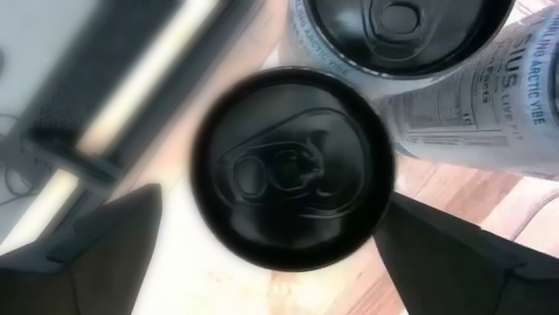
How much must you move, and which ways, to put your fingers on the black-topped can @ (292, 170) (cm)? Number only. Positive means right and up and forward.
0, 2, -2

